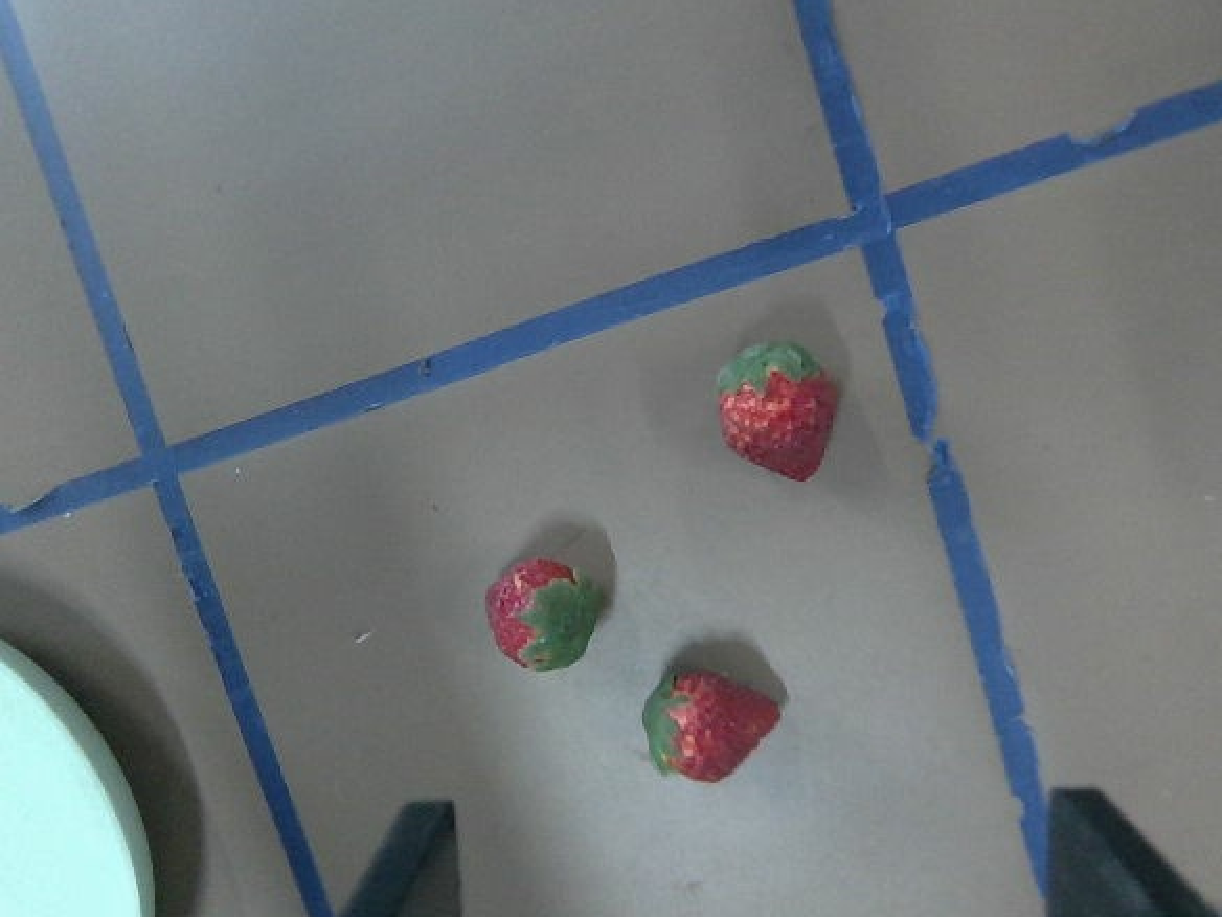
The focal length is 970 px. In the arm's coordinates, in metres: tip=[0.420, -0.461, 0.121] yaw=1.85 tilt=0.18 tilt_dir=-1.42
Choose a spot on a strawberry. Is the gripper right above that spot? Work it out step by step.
Strawberry: pixel (704, 721)
Going straight down, the gripper lands at: (797, 624)
Error right in the picture ≈ -0.025 m
Error up in the picture ≈ -0.022 m
Picture right, in the arm's axes = (cos(yaw), sin(yaw)) = (cos(1.85), sin(1.85)) = (-0.276, 0.961)
Picture up, in the arm's axes = (-sin(yaw), cos(yaw)) = (-0.961, -0.276)
Move = error right × picture right + error up × picture up = -0.025 × (-0.276, 0.961) + (-0.022) × (-0.961, -0.276) = (0.028, -0.018) m
Target = tip + move = (0.420, -0.461) + (0.028, -0.018) = (0.448, -0.479) m
Distance to move = √(0.028² + (-0.018)²) = 0.033 m
Lined up (within 0.02 m)? 0.033 ≥ 0.02, so no
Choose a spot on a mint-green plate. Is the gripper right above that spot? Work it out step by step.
Mint-green plate: pixel (76, 871)
Going straight down, the gripper lands at: (797, 624)
Error right in the picture ≈ -0.252 m
Error up in the picture ≈ -0.094 m
Picture right, in the arm's axes = (cos(yaw), sin(yaw)) = (cos(1.85), sin(1.85)) = (-0.276, 0.961)
Picture up, in the arm's axes = (-sin(yaw), cos(yaw)) = (-0.961, -0.276)
Move = error right × picture right + error up × picture up = -0.252 × (-0.276, 0.961) + (-0.094) × (-0.961, -0.276) = (0.160, -0.216) m
Target = tip + move = (0.420, -0.461) + (0.160, -0.216) = (0.580, -0.677) m
Distance to move = √(0.160² + (-0.216)²) = 0.269 m
Lined up (within 0.02 m)? 0.269 ≥ 0.02, so no
